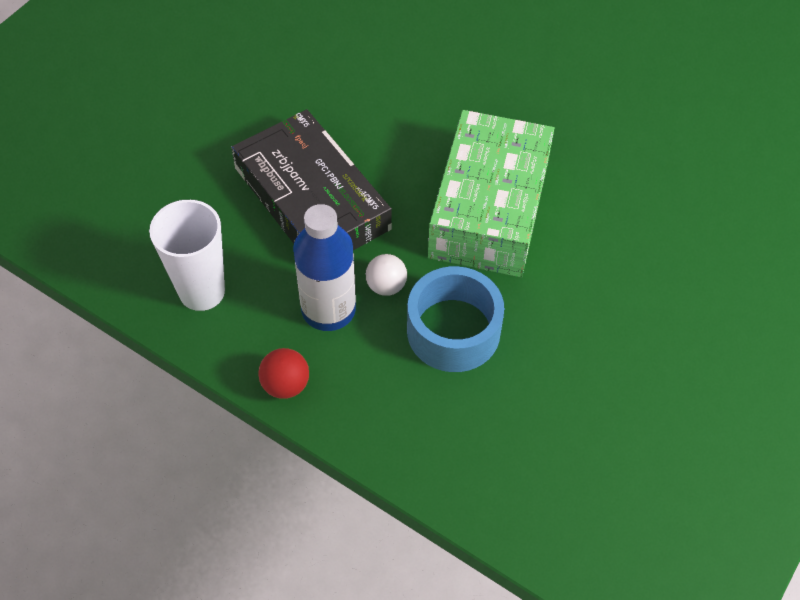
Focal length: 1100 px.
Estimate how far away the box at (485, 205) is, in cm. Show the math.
Physical size ≈ 17.0 cm
Endpoints: (472, 266), (505, 118)
Size in the image = sqrt((505 - 472)^2 + (266 - 118)^2) = 152 px
Distance from the camera = focal length * physical size / size in the image = 1100 * 17.0 / 152 = 123.0 cm
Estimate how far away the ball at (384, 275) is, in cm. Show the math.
Physical size ≈ 4.1 cm
Endpoints: (372, 289), (400, 260)
Size in the image = sqrt((400 - 372)^2 + (289 - 260)^2) = 40 px
Distance from the camera = focal length * physical size / size in the image = 1100 * 4.1 / 40 = 112.8 cm
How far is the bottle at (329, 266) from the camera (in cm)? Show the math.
Physical size ≈ 5.4 cm
Endpoints: (296, 269), (353, 265)
Size in the image = sqrt((353 - 296)^2 + (269 - 265)^2) = 57 px
Distance from the camera = focal length * physical size / size in the image = 1100 * 5.4 / 57 = 104.2 cm
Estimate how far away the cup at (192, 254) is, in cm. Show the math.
Physical size ≈ 6.0 cm
Endpoints: (160, 257), (222, 253)
Size in the image = sqrt((222 - 160)^2 + (257 - 253)^2) = 62 px
Distance from the camera = focal length * physical size / size in the image = 1100 * 6.0 / 62 = 106.5 cm
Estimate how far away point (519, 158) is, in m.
1.171
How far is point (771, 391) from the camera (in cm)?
109.5
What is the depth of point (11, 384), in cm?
205.8
